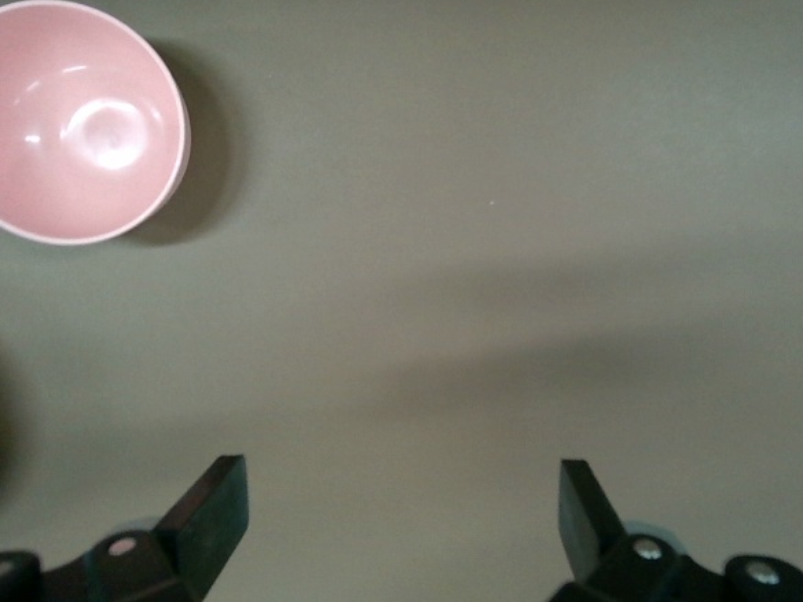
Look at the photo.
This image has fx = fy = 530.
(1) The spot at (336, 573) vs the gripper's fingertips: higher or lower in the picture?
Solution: Lower.
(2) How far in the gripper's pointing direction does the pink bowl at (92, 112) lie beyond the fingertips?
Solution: 20.1 cm.
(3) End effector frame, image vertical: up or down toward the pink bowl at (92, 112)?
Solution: Up.
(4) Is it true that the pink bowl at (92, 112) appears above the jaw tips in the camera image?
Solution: Yes.
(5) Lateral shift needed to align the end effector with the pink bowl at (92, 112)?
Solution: 21.7 cm left.
